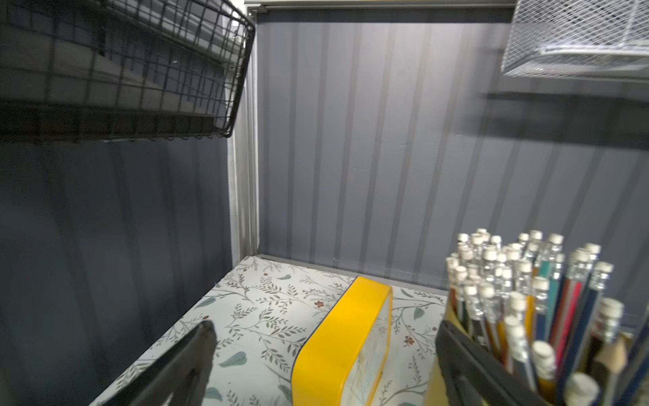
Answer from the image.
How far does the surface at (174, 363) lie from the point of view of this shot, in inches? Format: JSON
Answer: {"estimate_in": 2.8}
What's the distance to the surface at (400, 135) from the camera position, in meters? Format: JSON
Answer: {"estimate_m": 0.412}
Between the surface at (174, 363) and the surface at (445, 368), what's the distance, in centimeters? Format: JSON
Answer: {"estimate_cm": 9.7}
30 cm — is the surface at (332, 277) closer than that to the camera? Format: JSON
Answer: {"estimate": false}
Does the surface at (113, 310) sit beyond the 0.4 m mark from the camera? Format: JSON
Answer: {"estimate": false}
